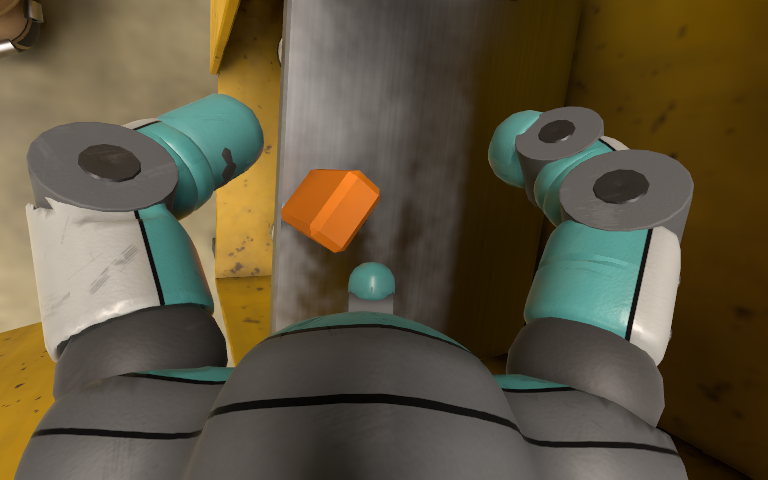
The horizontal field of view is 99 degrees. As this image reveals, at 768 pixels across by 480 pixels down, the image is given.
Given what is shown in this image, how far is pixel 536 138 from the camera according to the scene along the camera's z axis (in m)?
0.090

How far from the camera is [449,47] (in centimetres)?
37.3

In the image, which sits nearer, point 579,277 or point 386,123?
point 579,277

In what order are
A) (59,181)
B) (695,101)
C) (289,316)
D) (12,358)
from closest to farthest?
(59,181), (289,316), (695,101), (12,358)

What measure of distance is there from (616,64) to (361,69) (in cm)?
34.8

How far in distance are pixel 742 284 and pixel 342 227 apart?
1.333ft

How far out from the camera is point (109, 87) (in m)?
0.839

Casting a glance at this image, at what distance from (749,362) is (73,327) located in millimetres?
509

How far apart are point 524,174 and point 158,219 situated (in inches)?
3.57

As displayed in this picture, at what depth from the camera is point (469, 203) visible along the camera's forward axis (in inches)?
17.09

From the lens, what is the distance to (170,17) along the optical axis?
0.872 metres

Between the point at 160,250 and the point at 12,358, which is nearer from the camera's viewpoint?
the point at 160,250

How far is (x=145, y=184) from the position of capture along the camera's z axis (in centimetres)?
6.6

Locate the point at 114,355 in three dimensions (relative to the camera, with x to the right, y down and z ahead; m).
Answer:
(-0.040, 0.017, 0.049)

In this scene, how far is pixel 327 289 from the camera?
355 mm

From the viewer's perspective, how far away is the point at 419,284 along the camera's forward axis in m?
0.418

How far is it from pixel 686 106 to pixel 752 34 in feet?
0.242

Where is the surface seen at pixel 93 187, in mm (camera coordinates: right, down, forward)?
(-53, -10, 60)

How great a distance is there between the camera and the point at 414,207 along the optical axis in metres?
0.391

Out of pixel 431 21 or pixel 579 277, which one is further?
pixel 431 21

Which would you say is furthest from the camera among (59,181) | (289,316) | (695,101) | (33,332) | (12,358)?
(33,332)

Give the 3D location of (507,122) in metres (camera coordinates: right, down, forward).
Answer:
(0.037, -0.035, 0.098)

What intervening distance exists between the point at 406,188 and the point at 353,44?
0.503 feet
